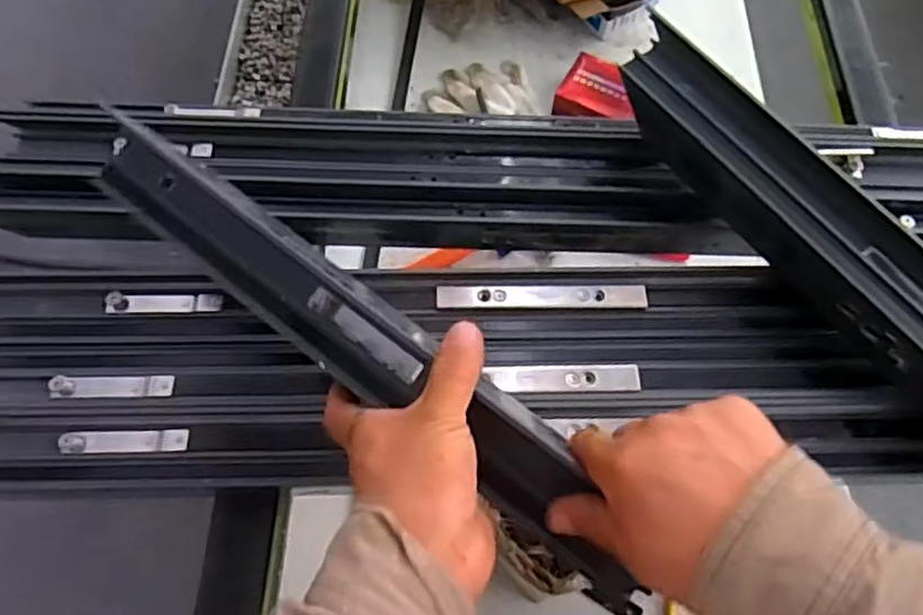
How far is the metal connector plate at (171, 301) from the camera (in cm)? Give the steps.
Endpoints: (104, 303), (223, 303)
True size ≈ 9.1 cm
Size in pixels = 223 − 104 = 119 px
Focal length ≈ 700 px
Distance from the camera = focal length × true size ÷ size in pixels = 700 × 9.1 ÷ 119 = 53.5 cm
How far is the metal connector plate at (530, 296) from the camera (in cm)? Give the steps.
Endpoints: (436, 297), (647, 297)
True size ≈ 16.3 cm
Size in pixels = 647 − 436 = 211 px
Distance from the camera = focal length × true size ÷ size in pixels = 700 × 16.3 ÷ 211 = 54.1 cm
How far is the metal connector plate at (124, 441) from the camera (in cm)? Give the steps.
Endpoints: (57, 444), (188, 440)
True size ≈ 9.2 cm
Size in pixels = √((188 − 57)² + (444 − 440)²) = 131 px
Distance from the camera = focal length × true size ÷ size in pixels = 700 × 9.2 ÷ 131 = 49.2 cm
